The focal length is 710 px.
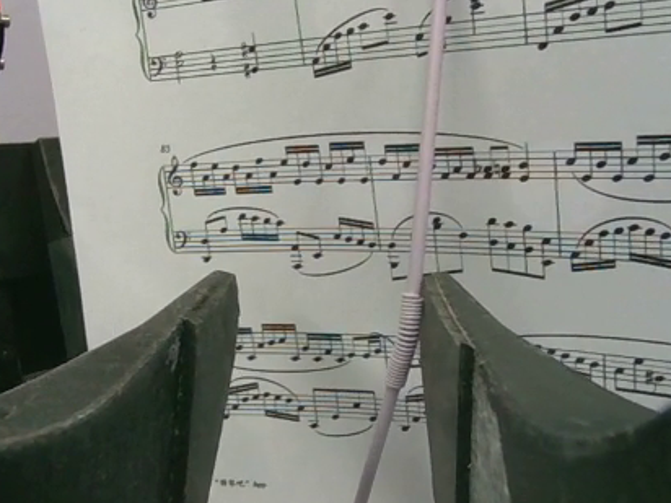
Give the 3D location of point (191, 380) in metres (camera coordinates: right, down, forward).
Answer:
(-0.023, 0.020, 0.115)

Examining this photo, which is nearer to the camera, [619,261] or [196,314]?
[196,314]

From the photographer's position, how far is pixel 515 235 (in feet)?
0.491

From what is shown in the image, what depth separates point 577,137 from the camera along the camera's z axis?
137 millimetres

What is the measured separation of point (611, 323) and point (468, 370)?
64 mm

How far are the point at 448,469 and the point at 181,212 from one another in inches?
3.98

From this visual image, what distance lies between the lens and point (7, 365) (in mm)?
231

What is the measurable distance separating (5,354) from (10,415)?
173 millimetres

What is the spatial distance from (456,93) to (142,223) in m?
0.091

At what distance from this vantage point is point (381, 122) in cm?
15.6

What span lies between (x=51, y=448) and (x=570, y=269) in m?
0.111

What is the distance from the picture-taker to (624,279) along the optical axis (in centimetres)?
14.0

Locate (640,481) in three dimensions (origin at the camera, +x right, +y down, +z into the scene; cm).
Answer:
(2.0, 1.5, 4.5)

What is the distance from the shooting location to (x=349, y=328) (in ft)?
0.582

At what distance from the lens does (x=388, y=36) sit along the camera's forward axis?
14.9cm

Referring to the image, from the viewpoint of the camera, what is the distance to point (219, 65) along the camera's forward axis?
168 millimetres

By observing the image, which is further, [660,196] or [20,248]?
[20,248]

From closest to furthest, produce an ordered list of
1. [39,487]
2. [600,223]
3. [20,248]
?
[39,487] < [600,223] < [20,248]

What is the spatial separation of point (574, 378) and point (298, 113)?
9.8 centimetres

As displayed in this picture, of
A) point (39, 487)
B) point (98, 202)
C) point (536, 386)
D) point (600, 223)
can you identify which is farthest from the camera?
point (98, 202)

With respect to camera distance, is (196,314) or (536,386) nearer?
(536,386)

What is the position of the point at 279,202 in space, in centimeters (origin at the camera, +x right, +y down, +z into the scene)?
(-1.4, -1.2, 17.3)

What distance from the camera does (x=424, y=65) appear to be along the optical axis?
147 mm
